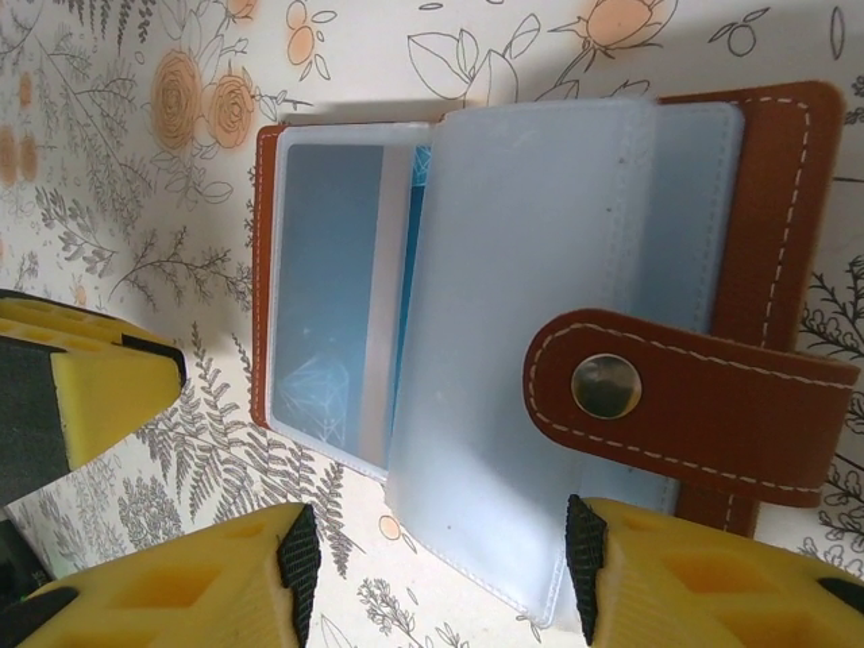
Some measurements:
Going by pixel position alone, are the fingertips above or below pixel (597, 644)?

above

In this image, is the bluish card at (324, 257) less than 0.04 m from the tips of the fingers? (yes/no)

no

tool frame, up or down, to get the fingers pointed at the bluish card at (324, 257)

up

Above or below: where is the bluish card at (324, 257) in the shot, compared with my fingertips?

above

